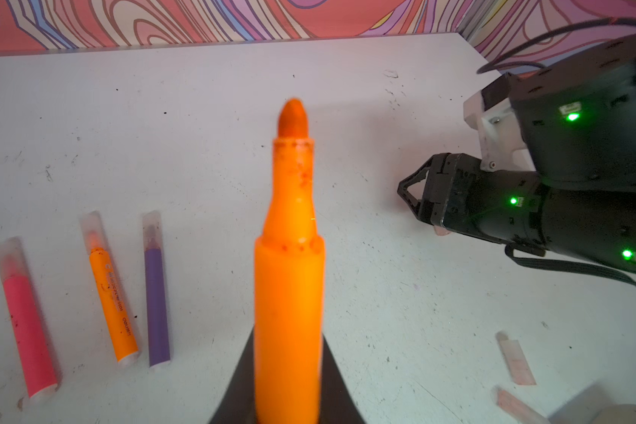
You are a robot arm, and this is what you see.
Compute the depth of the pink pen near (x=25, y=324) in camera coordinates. Somewhere near 20.3 centimeters.
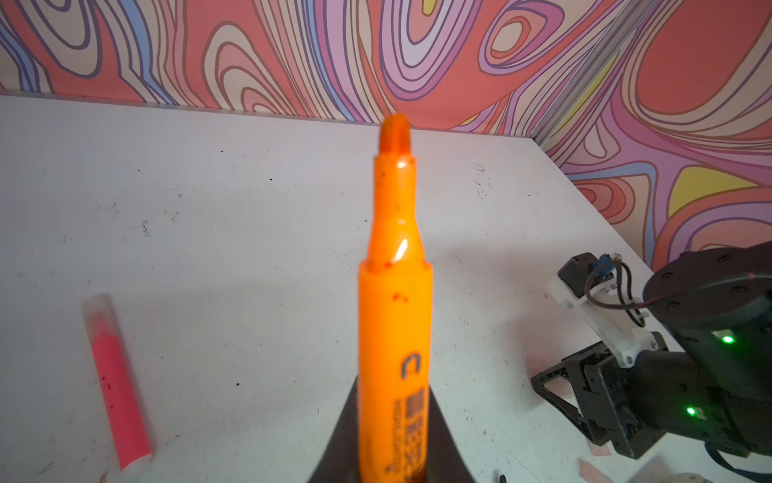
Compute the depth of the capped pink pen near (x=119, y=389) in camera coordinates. Somewhere near 20.1 centimeters.
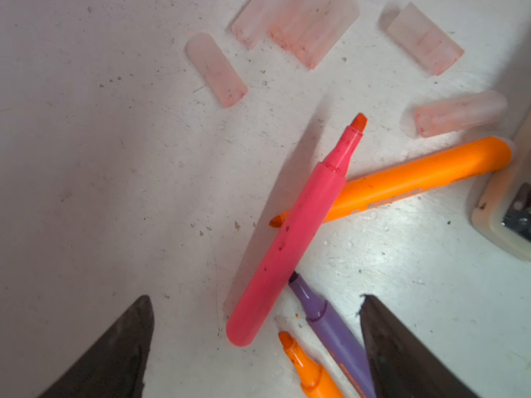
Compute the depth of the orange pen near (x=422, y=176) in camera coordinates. Somewhere near 12.9 centimeters.
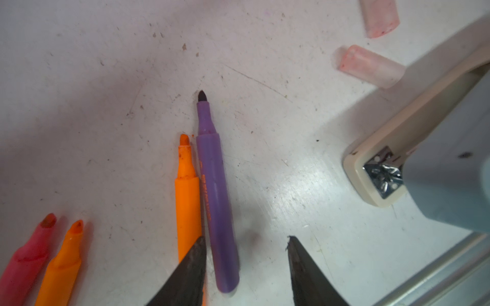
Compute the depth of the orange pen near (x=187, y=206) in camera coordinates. Somewhere near 10.5 centimeters.
